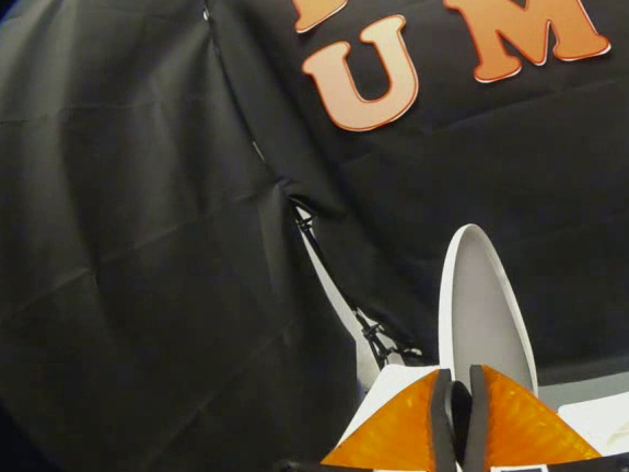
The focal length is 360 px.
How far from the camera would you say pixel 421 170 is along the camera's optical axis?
1.055 m

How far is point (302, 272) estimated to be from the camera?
128.9 centimetres

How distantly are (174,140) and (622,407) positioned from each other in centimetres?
132.7

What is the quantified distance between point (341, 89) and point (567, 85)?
0.690 meters

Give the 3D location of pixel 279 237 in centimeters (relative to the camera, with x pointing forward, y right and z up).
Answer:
(125.3, -12.4, -0.5)

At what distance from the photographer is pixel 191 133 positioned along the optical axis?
108.3 centimetres

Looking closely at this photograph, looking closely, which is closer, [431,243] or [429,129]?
[429,129]

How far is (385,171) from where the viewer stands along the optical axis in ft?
3.721

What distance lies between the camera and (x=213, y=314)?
0.948 m

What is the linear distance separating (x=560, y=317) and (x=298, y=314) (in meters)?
0.920

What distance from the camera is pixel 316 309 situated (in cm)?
127.5

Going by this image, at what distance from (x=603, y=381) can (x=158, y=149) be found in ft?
6.169

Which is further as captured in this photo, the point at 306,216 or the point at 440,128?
the point at 306,216

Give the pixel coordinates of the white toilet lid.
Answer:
(485, 308)

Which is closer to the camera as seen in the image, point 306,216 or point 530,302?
point 530,302

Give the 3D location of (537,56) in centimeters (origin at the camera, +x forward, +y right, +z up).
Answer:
(72.8, 55.7, 58.5)

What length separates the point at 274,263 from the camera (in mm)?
1197

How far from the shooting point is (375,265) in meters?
1.379
